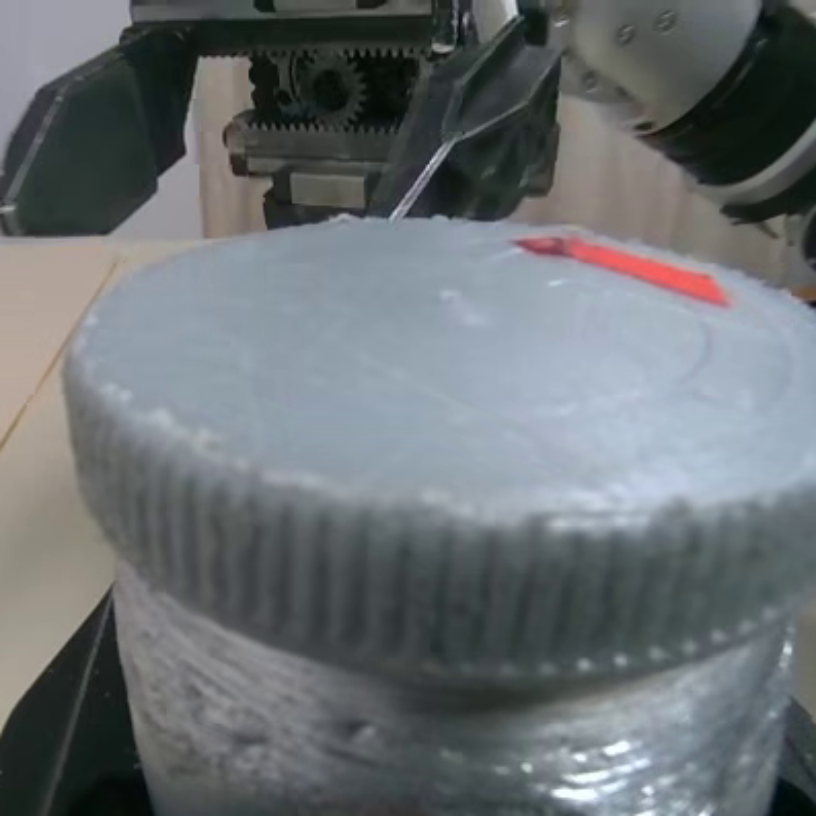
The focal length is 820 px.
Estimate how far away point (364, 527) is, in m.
0.05
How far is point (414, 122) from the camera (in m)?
0.11
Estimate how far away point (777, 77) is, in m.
0.24
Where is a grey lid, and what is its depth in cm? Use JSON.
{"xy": [418, 529], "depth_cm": 4.8}
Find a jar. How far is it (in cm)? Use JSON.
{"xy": [473, 514], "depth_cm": 4.8}
